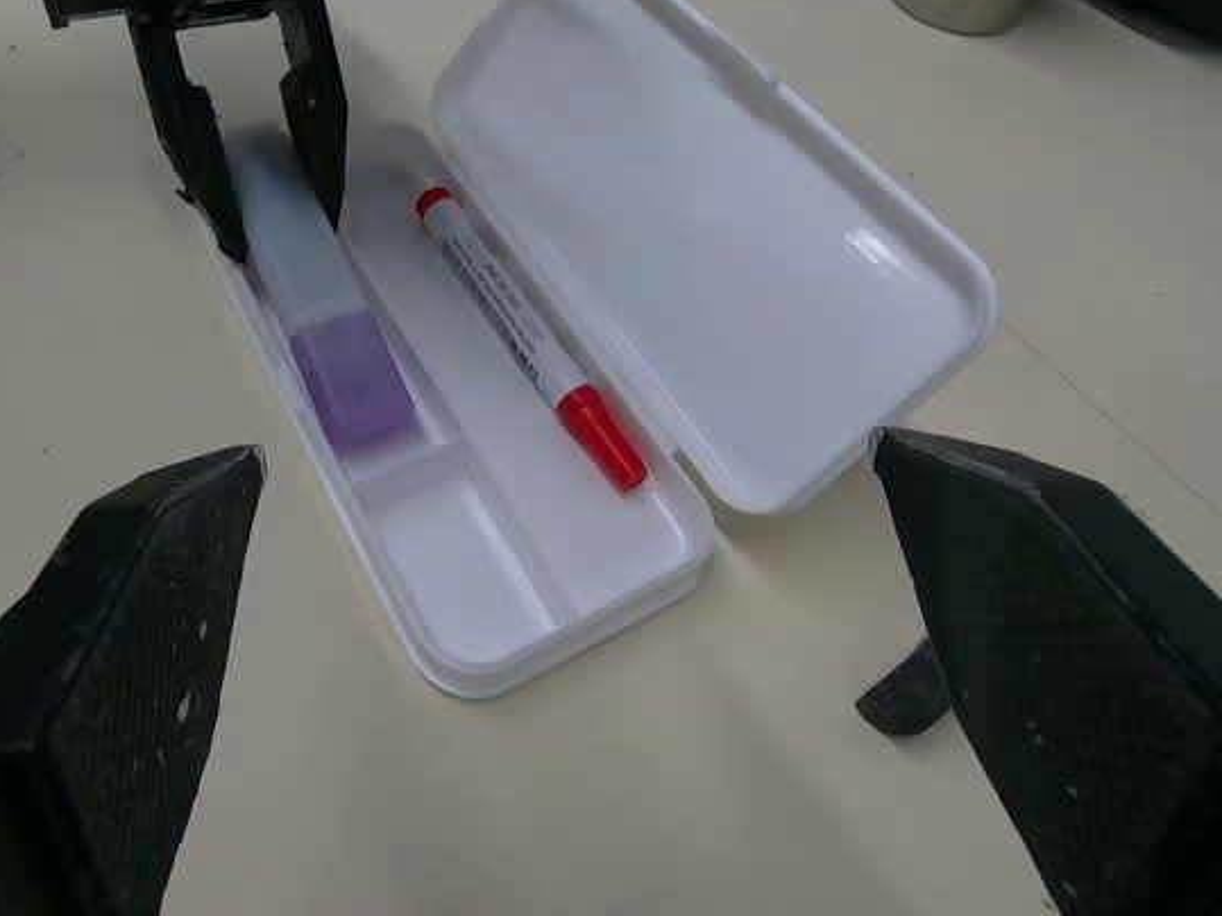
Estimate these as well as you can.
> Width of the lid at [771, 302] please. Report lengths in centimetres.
Around 8.9 cm
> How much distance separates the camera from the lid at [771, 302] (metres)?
Around 0.241 m
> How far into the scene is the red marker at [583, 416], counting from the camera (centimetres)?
Around 25.9 cm
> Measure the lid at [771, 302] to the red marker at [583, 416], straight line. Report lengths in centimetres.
Around 6.1 cm
